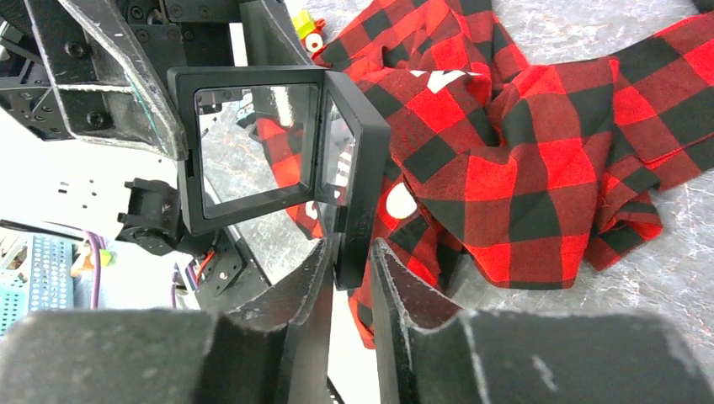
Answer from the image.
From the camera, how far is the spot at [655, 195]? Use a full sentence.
The z-distance from the camera to the spot at [655, 195] is 295 millimeters.
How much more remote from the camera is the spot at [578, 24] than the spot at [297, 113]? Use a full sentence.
From the camera, the spot at [578, 24] is more distant than the spot at [297, 113] by 214 millimeters.
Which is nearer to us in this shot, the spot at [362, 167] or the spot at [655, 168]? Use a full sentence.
In this photo, of the spot at [362, 167] and the spot at [655, 168], the one closer to the camera is the spot at [362, 167].
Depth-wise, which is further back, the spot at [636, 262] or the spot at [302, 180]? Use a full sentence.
Comparing the spot at [302, 180] and the spot at [636, 262], the more distant object is the spot at [636, 262].
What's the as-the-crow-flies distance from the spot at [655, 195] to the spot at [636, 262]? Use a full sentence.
The estimated distance from the spot at [636, 262] to the spot at [655, 195] is 58 millimeters.
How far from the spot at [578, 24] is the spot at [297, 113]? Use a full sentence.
The straight-line distance between the spot at [297, 113] and the spot at [578, 24] is 369 millimeters.
